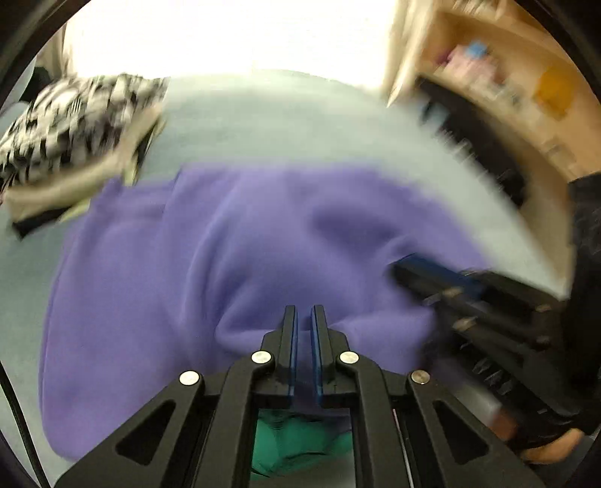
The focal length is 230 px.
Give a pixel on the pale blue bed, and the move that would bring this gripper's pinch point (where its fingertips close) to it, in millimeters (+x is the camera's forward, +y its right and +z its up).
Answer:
(286, 123), offset (271, -25, 290)

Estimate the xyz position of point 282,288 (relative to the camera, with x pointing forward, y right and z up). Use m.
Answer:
(0.132, -0.009, -0.020)

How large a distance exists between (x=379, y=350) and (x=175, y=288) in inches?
5.16

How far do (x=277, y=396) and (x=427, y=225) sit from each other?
0.843 ft

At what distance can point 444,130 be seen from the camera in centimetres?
85.5

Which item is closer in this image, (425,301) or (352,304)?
(425,301)

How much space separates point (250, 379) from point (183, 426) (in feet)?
0.090

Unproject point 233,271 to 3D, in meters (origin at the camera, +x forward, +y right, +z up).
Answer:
(0.131, -0.038, -0.011)

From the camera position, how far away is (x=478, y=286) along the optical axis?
108 mm

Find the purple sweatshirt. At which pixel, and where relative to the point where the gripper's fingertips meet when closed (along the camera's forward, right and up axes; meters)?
[233, 240], offset (0.009, -0.040, 0.043)

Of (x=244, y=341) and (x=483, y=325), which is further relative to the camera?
(x=244, y=341)

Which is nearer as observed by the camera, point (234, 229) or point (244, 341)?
point (244, 341)

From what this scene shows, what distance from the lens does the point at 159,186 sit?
206mm

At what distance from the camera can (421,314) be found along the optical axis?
12.5 cm

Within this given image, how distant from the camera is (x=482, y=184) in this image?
46.2 centimetres

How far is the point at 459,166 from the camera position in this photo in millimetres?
485

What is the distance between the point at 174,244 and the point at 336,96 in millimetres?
691

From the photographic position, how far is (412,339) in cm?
11.5

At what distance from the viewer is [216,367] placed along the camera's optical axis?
11.4 cm
